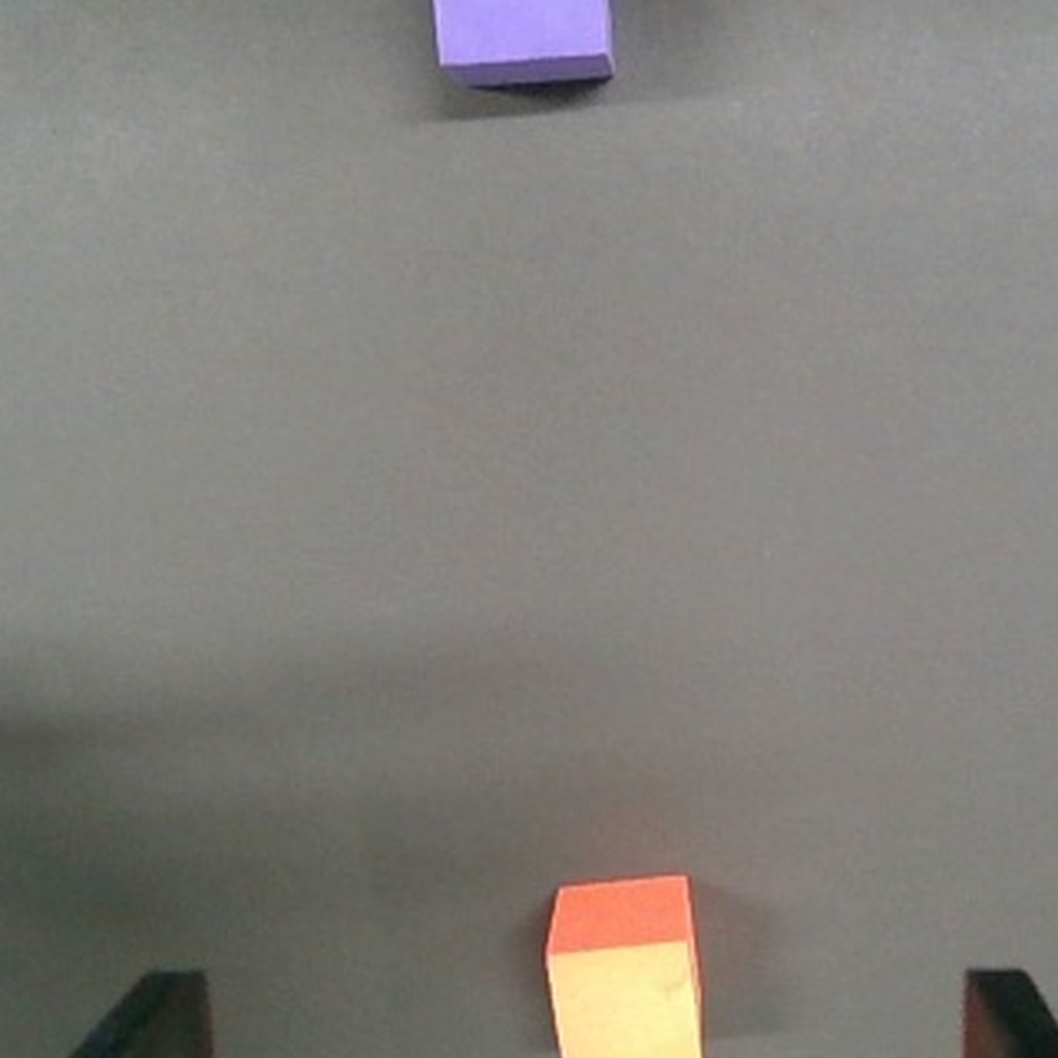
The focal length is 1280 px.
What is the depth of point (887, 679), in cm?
56.3
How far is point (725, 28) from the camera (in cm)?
50.6
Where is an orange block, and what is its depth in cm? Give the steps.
Location: (626, 996)
Edge pixels: (549, 987), (694, 972)
Span in pixels = sqrt((694 - 549)^2 + (987 - 972)^2) = 146 px
Actual span ≈ 6.1 cm
Depth = focal length * actual span / span in pixels = 1280 * 6.1 / 146 = 53.5 cm
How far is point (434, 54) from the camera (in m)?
0.510
